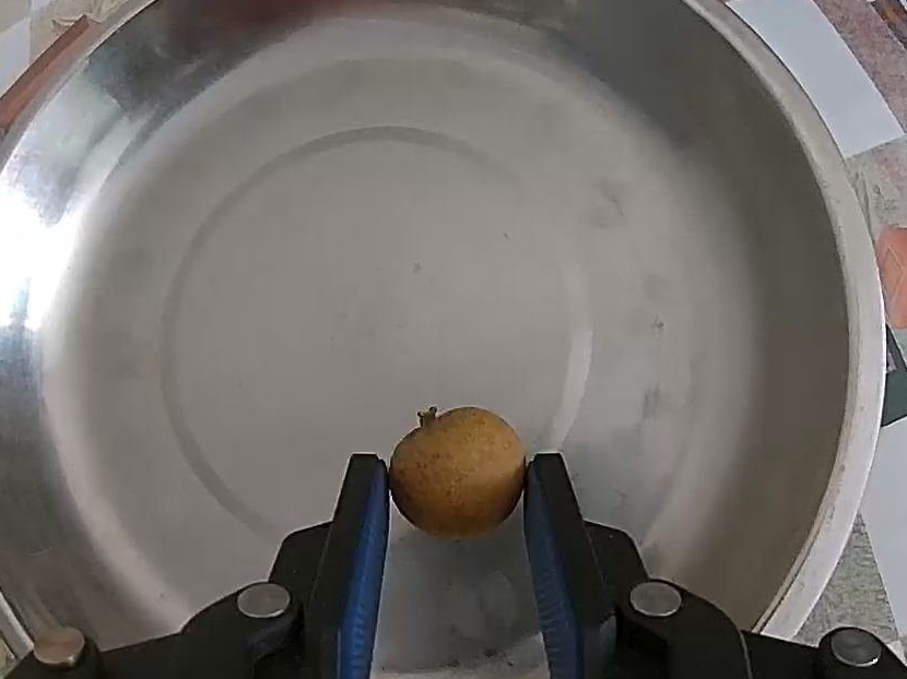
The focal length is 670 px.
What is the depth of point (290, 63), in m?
0.190
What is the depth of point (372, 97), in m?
0.185
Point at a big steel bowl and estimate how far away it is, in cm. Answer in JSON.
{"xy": [408, 206], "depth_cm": 17.6}
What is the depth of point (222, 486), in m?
0.161
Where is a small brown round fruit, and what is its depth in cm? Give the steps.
Location: (458, 475)
Edges: (455, 407), (459, 538)
Apparent size = sqrt((459 - 455)**2 + (538 - 407)**2) = 131 px
Actual size ~ 2.4 cm
Depth = focal length * actual size / apparent size = 670 * 2.4 / 131 = 12.3 cm
